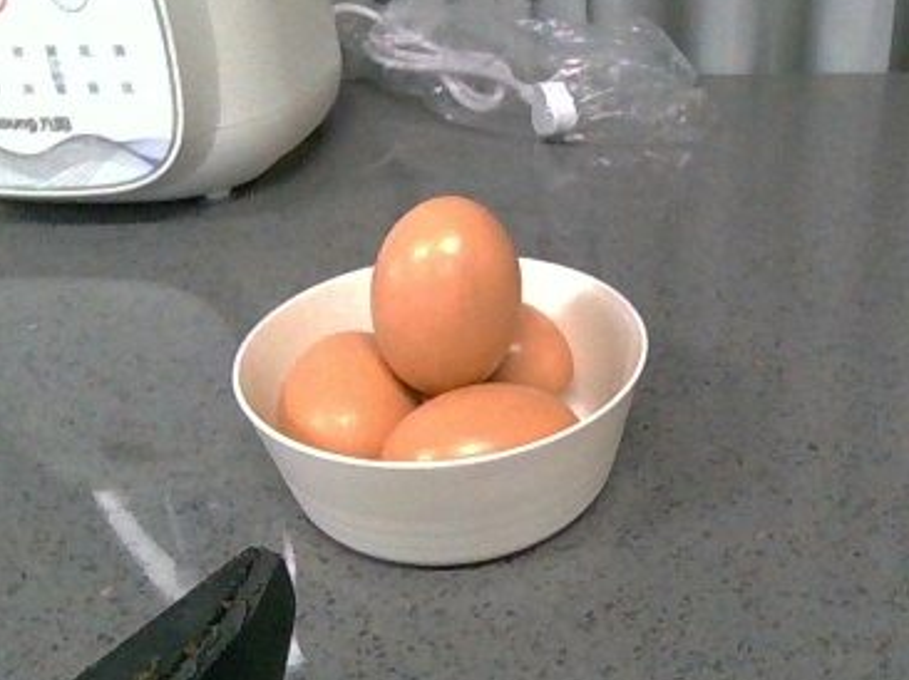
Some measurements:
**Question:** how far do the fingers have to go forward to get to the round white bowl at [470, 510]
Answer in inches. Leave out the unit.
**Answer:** 4.8

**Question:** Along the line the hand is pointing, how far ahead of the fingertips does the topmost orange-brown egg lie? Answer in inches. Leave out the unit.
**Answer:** 6.4

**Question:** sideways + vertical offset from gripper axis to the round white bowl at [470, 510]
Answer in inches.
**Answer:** left by 1.6, down by 3.5

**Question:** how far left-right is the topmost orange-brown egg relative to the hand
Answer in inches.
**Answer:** left by 1.9

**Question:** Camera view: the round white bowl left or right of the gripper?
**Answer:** left

